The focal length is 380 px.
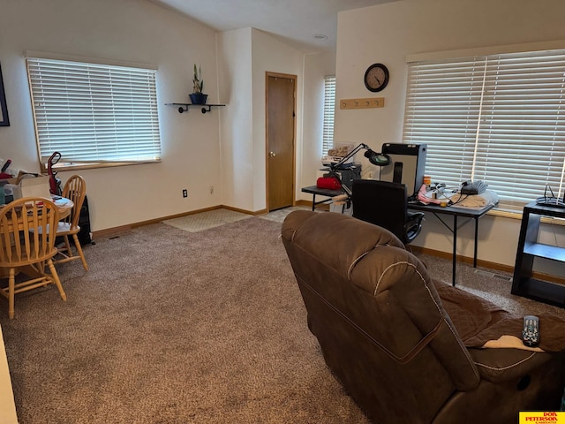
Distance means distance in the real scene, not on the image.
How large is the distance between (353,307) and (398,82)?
3.22m

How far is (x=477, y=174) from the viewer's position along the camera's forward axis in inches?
144

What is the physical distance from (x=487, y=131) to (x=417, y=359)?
9.77ft

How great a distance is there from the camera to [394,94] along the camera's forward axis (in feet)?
13.0

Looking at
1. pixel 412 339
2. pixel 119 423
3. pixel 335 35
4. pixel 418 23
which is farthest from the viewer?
pixel 335 35

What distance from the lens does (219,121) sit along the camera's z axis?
224 inches

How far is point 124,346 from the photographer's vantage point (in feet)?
7.95

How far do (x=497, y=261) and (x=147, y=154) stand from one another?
13.8 ft

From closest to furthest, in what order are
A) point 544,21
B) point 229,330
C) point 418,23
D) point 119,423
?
point 119,423, point 229,330, point 544,21, point 418,23

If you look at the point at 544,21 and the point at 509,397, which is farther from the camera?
the point at 544,21

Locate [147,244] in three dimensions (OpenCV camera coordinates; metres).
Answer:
(-1.53, 0.37, 4.32)

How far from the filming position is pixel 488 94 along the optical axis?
3.45m

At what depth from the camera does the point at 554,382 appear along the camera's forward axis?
155cm

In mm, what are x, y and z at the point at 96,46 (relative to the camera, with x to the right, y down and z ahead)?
(-2083, -1855, 4273)

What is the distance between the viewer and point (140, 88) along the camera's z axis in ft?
15.6

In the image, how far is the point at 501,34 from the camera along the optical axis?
3.28 metres

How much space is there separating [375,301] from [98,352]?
1976 mm

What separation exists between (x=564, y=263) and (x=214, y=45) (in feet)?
16.1

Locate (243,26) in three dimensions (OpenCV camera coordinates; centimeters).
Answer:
(-52, -243, 500)

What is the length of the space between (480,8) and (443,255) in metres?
2.31

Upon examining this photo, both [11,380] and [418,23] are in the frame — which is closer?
[11,380]

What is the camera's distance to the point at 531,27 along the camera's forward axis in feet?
10.3
